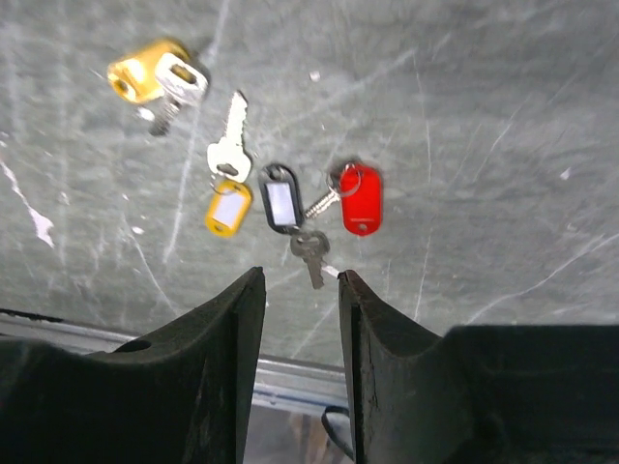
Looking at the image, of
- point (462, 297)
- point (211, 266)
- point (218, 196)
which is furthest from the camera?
point (211, 266)

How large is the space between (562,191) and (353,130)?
0.114 metres

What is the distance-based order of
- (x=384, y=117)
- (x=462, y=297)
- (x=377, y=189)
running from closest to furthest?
1. (x=384, y=117)
2. (x=377, y=189)
3. (x=462, y=297)

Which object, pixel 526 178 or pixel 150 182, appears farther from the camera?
pixel 150 182

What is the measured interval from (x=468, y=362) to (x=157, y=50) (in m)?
0.200

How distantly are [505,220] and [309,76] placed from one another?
134 mm

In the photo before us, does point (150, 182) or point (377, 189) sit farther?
point (150, 182)

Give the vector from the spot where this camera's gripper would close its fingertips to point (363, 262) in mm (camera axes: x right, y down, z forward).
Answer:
(34, 5, 104)

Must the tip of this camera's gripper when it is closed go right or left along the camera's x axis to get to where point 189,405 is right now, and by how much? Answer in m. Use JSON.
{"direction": "left", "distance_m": 0.017}

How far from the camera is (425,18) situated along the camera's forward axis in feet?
0.521

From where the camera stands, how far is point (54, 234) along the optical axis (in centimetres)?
29.0

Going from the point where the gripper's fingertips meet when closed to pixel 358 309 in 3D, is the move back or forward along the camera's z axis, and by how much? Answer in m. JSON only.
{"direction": "back", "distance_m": 0.051}

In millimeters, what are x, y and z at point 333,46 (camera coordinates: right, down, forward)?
(7, -83, 172)

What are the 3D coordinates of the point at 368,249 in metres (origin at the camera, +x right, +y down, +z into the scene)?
(0.034, 0.013, 0.246)

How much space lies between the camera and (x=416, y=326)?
87 mm

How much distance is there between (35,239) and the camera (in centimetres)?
29.8

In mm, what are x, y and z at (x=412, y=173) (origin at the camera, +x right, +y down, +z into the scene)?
(52, -30, 206)

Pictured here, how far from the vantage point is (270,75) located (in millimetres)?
185

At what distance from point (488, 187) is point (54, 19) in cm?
23.6

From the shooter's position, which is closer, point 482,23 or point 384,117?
point 482,23

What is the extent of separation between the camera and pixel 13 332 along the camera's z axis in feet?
1.335

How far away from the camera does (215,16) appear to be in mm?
172

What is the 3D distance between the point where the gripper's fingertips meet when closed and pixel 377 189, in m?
0.081

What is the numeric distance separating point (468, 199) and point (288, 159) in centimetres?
10.2

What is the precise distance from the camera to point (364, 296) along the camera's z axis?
0.110 m

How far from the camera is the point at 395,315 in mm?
95

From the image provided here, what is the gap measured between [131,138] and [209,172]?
0.161 feet
